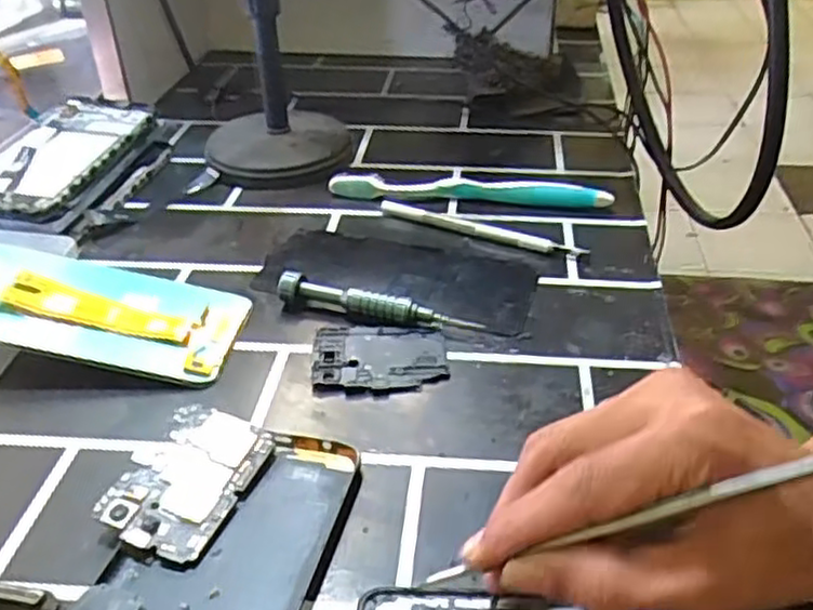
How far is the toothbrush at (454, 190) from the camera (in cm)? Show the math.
Edge pixels: (328, 184), (614, 197)
True size across the view ~ 19.4 cm
Apparent size = sqrt((614 - 328)**2 + (197 - 184)**2) = 286 px
Focal length ~ 760 px
Depth = focal length * true size / apparent size = 760 * 19.4 / 286 = 51.6 cm
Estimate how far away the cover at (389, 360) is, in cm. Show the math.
Edge pixels: (311, 358), (448, 361)
True size across the view ~ 6.8 cm
Apparent size = sqrt((448 - 311)**2 + (361 - 358)**2) = 137 px
Depth = focal length * true size / apparent size = 760 * 6.8 / 137 = 37.7 cm
